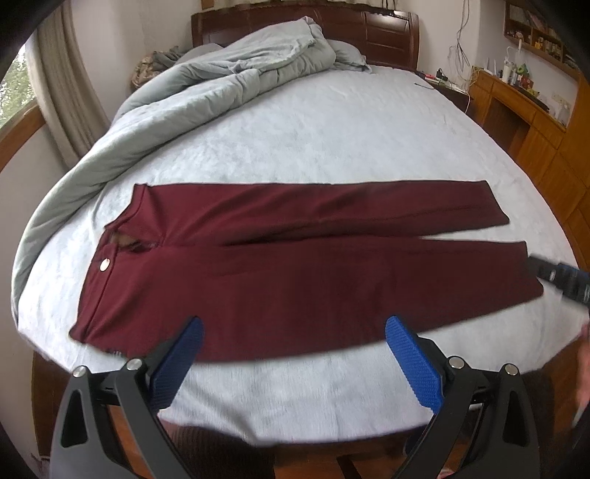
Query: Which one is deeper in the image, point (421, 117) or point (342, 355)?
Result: point (421, 117)
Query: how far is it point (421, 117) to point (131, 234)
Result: 88.2 centimeters
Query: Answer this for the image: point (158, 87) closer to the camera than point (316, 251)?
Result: no
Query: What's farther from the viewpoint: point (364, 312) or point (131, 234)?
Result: point (131, 234)
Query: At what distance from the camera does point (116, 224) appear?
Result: 32.3 centimeters
